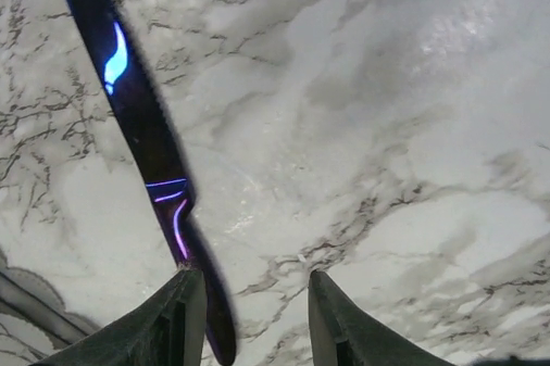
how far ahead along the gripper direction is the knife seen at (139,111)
2.7 inches
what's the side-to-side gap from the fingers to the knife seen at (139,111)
left: 1.8 inches
